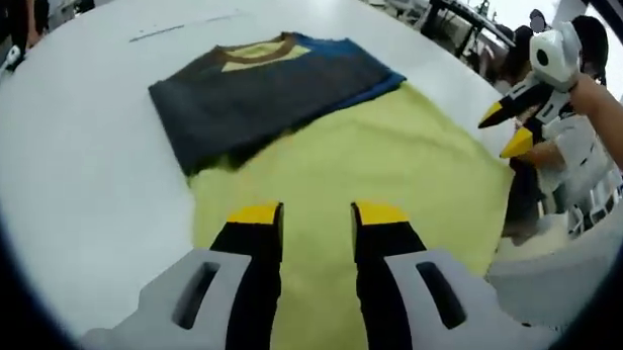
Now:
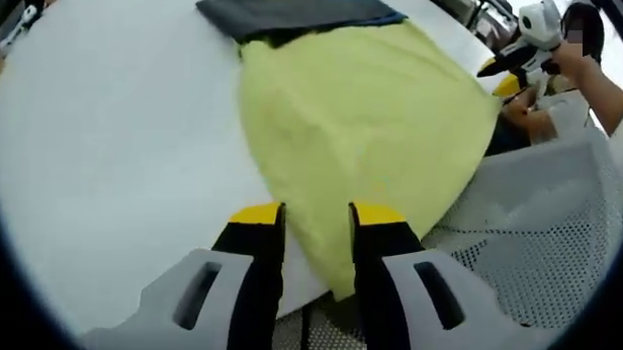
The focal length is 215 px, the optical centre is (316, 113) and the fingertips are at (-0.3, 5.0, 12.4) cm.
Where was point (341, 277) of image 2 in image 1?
out of view
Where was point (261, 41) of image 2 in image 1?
[215, 169]
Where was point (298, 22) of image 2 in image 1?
[266, 125]
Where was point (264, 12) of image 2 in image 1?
[224, 108]
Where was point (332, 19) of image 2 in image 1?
[311, 106]
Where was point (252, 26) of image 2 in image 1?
[204, 145]
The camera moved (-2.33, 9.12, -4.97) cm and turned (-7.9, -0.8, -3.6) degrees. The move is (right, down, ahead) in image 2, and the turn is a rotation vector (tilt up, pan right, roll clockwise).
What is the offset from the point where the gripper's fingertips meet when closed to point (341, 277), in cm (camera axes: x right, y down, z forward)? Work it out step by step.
Match in image 1: out of view, so can't triangulate
Depth ≈ 10.7 cm
Right of the camera ≈ 1.6 cm
Down from the camera ≈ 10.5 cm
From the fingertips = (right, down, depth) - fingertips = (1.6, 10.5, 10.7) - (-0.3, 5.0, 12.4) = (1.9, 5.5, -1.7) cm
Between the fingers? no
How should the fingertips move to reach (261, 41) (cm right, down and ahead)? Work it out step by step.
Match in image 1: (215, 169)
Lens distortion: too large to triangulate
Depth ≈ 21.3 cm
Right of the camera ≈ -5.8 cm
Down from the camera ≈ -7.5 cm
From the fingertips = (right, down, depth) - fingertips = (-5.8, -7.5, 21.3) - (-0.3, 5.0, 12.4) = (-5.5, -12.5, 8.9) cm
Between the fingers? no
